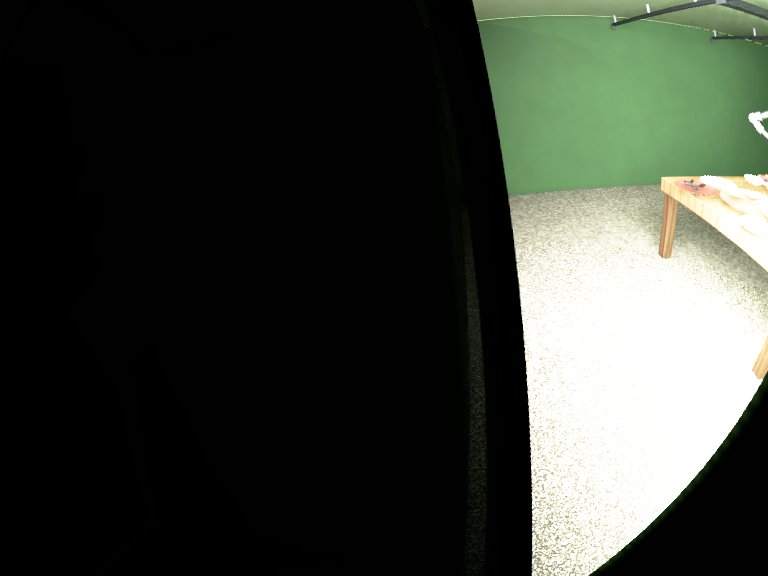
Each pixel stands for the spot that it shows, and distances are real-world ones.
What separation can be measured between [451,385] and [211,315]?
919 mm

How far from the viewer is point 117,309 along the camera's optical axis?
0.265 ft

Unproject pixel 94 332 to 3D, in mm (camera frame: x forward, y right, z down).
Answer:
(72, -81, 12)

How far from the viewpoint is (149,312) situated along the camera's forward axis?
0.09m

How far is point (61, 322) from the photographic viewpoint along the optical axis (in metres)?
0.06

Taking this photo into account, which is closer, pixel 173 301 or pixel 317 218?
pixel 173 301

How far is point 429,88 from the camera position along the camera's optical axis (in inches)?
71.24

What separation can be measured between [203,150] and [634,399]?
2.05 meters

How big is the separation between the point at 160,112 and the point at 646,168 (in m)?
5.52

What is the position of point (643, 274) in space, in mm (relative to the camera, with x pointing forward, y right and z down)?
(2287, 2136, -111)

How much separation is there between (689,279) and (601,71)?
9.755 feet

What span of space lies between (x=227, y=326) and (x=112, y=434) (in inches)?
2.62

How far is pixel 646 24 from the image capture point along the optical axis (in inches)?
103.94

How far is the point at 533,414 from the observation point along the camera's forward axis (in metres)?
1.61

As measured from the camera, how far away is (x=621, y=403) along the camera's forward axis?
1.47m

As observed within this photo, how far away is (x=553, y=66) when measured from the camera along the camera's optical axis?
11.013ft

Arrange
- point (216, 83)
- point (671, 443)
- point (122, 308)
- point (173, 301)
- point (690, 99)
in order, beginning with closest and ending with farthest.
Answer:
point (122, 308) → point (173, 301) → point (216, 83) → point (671, 443) → point (690, 99)

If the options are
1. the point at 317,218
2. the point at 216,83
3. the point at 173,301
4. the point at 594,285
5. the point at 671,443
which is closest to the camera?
the point at 173,301

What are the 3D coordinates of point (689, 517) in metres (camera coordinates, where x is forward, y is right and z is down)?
(0.090, 0.144, 0.108)

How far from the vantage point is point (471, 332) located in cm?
229.6

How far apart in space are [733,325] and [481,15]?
12.753ft

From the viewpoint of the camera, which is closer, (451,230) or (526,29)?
(451,230)

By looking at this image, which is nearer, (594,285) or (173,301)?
(173,301)
